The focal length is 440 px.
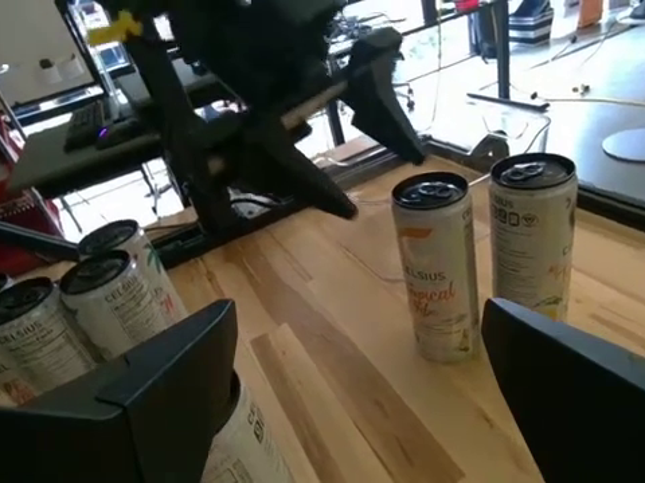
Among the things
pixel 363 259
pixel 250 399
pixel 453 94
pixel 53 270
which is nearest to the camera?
pixel 250 399

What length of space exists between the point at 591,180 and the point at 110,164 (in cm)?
207.7

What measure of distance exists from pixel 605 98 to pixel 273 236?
9.843 ft

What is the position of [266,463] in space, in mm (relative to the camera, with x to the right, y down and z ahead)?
(-27, 108, 211)

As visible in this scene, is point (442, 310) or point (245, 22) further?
point (442, 310)

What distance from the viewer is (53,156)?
1117mm

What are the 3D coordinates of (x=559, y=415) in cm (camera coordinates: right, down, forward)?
(4.3, 3.1, 7.7)

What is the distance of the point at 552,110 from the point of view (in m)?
2.868

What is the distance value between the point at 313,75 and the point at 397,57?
6.4 cm

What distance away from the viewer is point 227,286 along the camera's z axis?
0.553 m

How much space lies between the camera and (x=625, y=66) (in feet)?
10.375

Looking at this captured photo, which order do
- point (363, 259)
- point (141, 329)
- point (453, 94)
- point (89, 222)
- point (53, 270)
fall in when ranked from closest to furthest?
point (141, 329)
point (363, 259)
point (53, 270)
point (89, 222)
point (453, 94)

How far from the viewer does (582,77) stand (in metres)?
3.189

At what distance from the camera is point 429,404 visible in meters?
0.346

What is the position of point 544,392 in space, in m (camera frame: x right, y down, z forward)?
(0.042, 0.028, 0.081)

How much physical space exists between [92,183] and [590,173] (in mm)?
2178

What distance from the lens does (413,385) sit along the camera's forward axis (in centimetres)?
36.3

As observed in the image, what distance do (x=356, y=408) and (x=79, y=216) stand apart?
109.47 inches

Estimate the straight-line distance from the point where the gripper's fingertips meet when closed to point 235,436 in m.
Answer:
0.120

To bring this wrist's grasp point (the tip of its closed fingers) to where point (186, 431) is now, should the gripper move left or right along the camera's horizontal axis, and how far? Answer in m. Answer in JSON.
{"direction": "left", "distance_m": 0.035}

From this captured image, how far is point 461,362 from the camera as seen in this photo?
1.220 feet

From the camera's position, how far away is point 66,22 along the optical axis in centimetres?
240.4

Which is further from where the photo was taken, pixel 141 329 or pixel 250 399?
pixel 141 329

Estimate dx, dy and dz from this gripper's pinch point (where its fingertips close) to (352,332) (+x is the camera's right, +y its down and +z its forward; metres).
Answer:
(0.019, 0.071, 0.324)

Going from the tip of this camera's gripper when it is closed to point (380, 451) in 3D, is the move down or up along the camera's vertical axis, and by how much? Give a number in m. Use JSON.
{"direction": "down", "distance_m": 0.138}

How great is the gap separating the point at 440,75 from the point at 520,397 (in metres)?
3.906

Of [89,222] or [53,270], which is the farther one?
[89,222]
